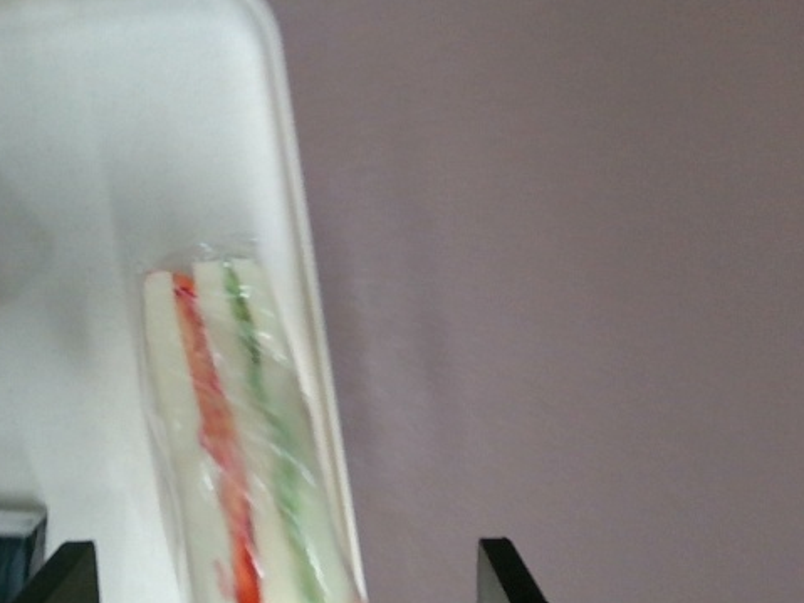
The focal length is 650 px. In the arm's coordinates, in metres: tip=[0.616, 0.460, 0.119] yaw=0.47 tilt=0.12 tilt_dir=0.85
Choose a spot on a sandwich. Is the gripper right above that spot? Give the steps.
Sandwich: at (240, 476)
Going straight down, the gripper lands at: (284, 458)
Gap right in the image ≈ -0.016 m
Gap up in the image ≈ -0.004 m
Image right, in the arm's axes = (cos(yaw), sin(yaw)) = (cos(0.47), sin(0.47)) = (0.892, 0.453)
Image up, in the arm's axes = (-sin(yaw), cos(yaw)) = (-0.453, 0.892)
Move = gap right × image right + gap up × image up = -0.016 × (0.892, 0.453) + (-0.004) × (-0.453, 0.892) = (-0.012, -0.011) m
New position = tip + move = (0.616, 0.460) + (-0.012, -0.011) = (0.604, 0.449) m
Length of the move = √((-0.012)² + (-0.011)²) = 0.016 m
Lined up (within 0.02 m)? 0.016 < 0.02, so yes
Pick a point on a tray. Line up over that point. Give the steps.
Tray: at (94, 20)
Going straight down, the gripper lands at: (284, 458)
Gap right in the image ≈ -0.068 m
Gap up in the image ≈ 0.165 m
Image right, in the arm's axes = (cos(yaw), sin(yaw)) = (cos(0.47), sin(0.47)) = (0.892, 0.453)
Image up, in the arm's axes = (-sin(yaw), cos(yaw)) = (-0.453, 0.892)
Move = gap right × image right + gap up × image up = -0.068 × (0.892, 0.453) + 0.165 × (-0.453, 0.892) = (-0.135, 0.116) m
New position = tip + move = (0.616, 0.460) + (-0.135, 0.116) = (0.481, 0.576) m
Length of the move = √((-0.135)² + 0.116²) = 0.178 m
Lined up before moving (within 0.02 m)? 0.178 ≥ 0.02, so no
